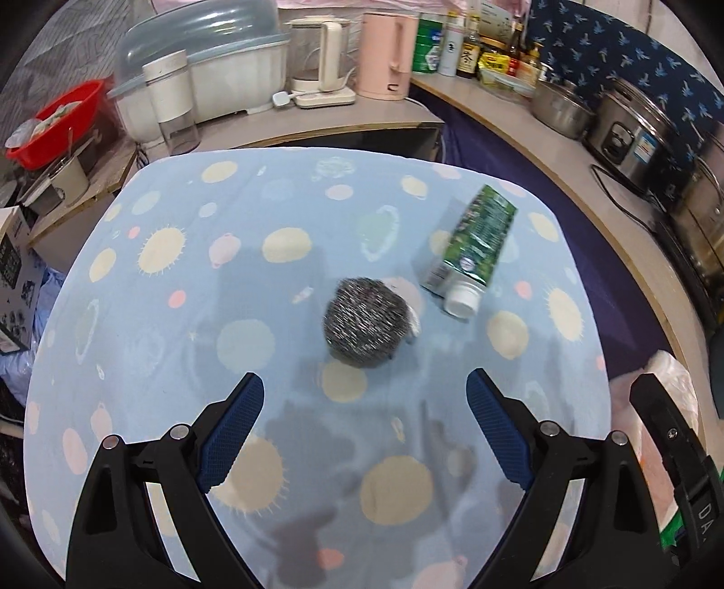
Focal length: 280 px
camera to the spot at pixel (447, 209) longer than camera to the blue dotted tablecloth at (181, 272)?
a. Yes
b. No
a

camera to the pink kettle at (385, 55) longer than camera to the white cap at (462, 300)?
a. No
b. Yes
b

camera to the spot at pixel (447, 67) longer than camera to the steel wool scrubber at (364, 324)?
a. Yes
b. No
a

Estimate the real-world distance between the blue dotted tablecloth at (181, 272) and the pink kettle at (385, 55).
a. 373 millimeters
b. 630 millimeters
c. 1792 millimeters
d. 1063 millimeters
b

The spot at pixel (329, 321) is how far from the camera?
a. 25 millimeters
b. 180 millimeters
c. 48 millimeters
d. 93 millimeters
b

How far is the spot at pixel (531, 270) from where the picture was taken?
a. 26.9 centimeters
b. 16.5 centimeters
a

